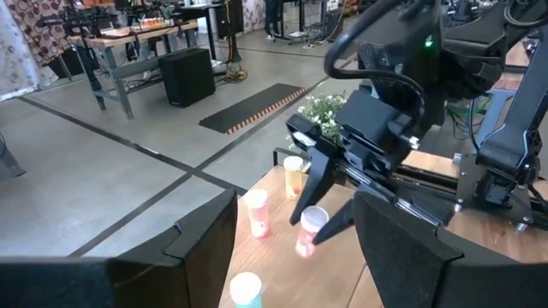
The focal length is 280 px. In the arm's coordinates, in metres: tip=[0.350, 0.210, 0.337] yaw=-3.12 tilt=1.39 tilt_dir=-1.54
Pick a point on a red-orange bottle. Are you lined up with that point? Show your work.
Red-orange bottle: at (256, 213)
Where the gripper would land if lowered straight down: below the picture
Offset right in the picture ~ -0.042 m
Offset up in the picture ~ 0.167 m
Picture right, in the arm's axes = (cos(yaw), sin(yaw)) = (cos(-3.12), sin(-3.12)) = (-1.000, -0.022)
Picture up, in the arm's axes = (-sin(yaw), cos(yaw)) = (0.022, -1.000)
Move = offset right * picture right + offset up * picture up = -0.042 * (-1.000, -0.022) + 0.167 * (0.022, -1.000) = (0.046, -0.166) m
Target = tip + move = (0.350, 0.210) + (0.046, -0.166) = (0.396, 0.044) m
Length of the move = sqrt(0.046**2 + (-0.166)**2) = 0.172 m
Lined up (within 0.02 m)? 0.172 >= 0.02, so no
